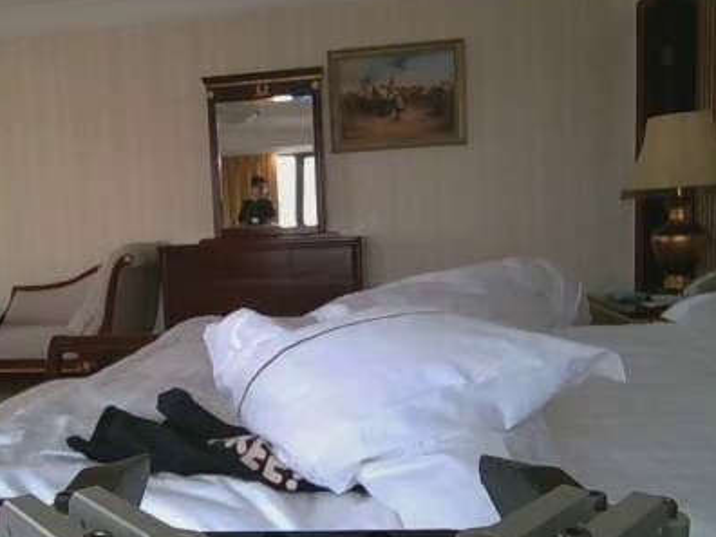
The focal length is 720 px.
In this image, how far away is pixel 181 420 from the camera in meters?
1.078

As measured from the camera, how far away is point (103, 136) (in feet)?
13.907

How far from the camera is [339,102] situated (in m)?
4.148

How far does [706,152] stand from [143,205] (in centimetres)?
295.5

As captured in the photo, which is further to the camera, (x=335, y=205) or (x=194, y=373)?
(x=335, y=205)

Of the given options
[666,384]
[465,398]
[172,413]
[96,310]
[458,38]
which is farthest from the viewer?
[458,38]

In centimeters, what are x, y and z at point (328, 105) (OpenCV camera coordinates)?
(-17.7, -93.0, 415.3)

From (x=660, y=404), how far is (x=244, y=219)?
3.117 m

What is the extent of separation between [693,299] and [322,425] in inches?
70.87

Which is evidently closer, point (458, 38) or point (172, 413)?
point (172, 413)

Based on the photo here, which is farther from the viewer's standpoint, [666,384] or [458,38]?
[458,38]

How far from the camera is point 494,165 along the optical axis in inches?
162.75

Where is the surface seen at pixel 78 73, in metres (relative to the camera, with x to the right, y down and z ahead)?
(-1.693, -1.189, 4.225)

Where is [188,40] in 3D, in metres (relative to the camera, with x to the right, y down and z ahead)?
(-0.996, -1.341, 4.181)

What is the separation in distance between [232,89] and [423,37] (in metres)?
1.117

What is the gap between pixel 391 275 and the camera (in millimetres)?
4202

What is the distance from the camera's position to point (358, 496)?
0.882m

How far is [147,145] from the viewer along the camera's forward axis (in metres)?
4.232

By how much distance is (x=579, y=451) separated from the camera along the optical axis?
43.91 inches

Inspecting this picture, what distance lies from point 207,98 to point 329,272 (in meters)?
1.296

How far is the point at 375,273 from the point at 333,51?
1.289 metres

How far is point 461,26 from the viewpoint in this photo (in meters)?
4.098

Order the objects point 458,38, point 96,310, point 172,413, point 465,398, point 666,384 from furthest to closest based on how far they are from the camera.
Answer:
point 458,38 → point 96,310 → point 666,384 → point 172,413 → point 465,398
